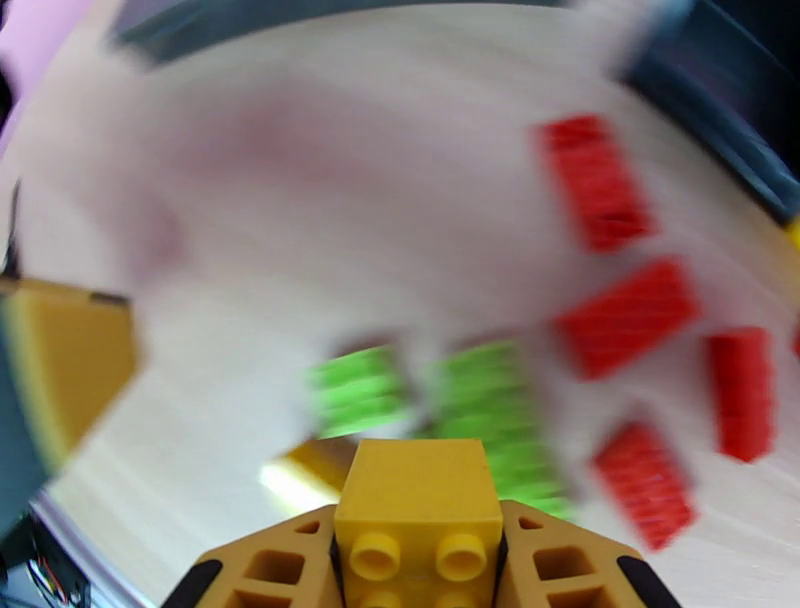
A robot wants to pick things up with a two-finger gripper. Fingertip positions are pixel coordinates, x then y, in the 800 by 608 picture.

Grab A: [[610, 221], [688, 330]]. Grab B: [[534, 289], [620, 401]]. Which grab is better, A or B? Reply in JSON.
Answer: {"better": "B", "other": "blocked"}

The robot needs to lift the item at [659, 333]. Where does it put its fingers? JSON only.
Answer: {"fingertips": [[537, 347], [683, 260]]}

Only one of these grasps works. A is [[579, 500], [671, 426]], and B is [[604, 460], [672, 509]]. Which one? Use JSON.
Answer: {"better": "A", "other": "too_narrow"}

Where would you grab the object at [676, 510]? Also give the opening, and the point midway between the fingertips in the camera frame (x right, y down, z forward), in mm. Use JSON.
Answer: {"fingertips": [[596, 521], [682, 451]], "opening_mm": 55, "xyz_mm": [110, 83, 166]}

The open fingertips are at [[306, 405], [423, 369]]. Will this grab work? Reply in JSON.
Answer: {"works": true}

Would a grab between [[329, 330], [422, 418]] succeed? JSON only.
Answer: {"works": true}

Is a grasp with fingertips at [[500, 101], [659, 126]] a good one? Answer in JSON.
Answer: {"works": false, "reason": "slips"}

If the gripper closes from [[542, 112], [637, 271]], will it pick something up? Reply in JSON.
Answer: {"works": false, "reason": "blocked"}

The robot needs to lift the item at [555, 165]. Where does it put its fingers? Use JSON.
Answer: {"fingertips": [[534, 206], [634, 174]]}

